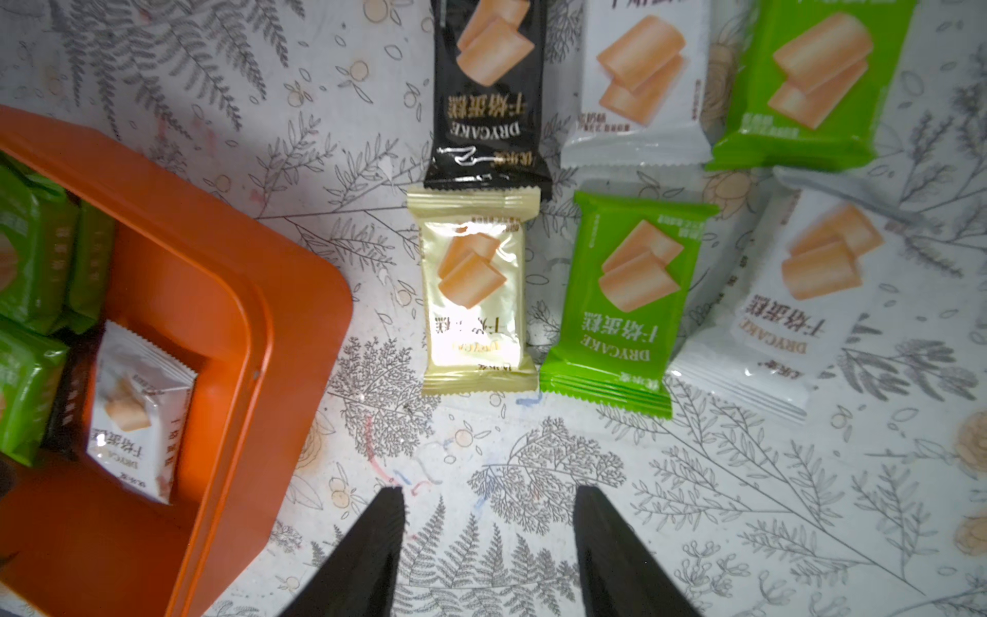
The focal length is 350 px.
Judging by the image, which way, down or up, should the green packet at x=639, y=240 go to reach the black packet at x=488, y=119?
up
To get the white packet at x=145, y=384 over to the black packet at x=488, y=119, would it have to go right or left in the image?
right
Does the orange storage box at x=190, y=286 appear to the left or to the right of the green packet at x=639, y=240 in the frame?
left
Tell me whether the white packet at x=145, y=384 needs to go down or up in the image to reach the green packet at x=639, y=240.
up
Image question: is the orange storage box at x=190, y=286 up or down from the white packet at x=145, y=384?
up
